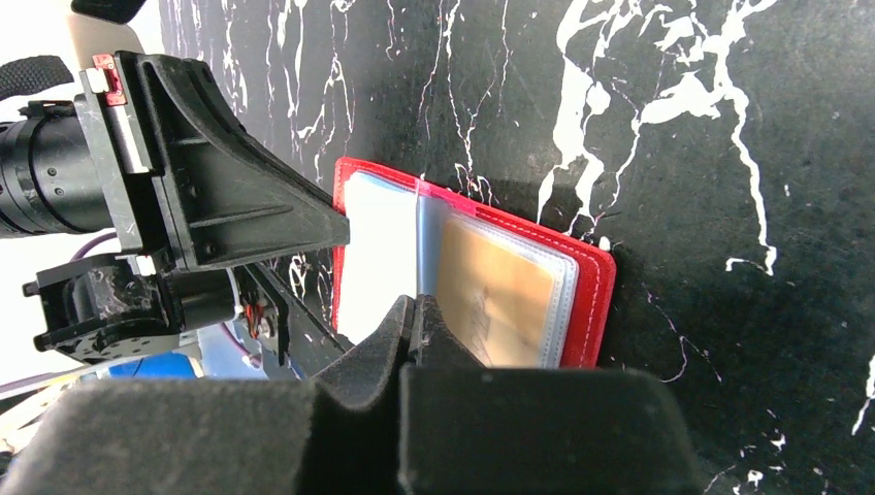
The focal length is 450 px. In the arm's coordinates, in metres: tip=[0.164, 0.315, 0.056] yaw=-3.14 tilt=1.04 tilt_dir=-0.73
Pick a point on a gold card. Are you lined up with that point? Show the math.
Gold card: at (493, 293)
Spot straight below the gripper: (482, 285)
Offset right in the image ≈ 0.006 m
Offset up in the image ≈ -0.002 m
Image right, in the arm's axes = (cos(yaw), sin(yaw)) = (cos(-3.14), sin(-3.14)) = (-1.000, -0.002)
Image up, in the arm's axes = (-sin(yaw), cos(yaw)) = (0.002, -1.000)
Move = offset right · image right + offset up · image up = 0.006 · (-1.000, -0.002) + (-0.002) · (0.002, -1.000) = (-0.006, 0.002) m
Goal = tip + move = (0.164, 0.315) + (-0.006, 0.002) = (0.158, 0.317) m
Length of the move = √((-0.006)² + 0.002²) = 0.006 m
Lined up (within 0.02 m)? 0.006 < 0.02, so yes
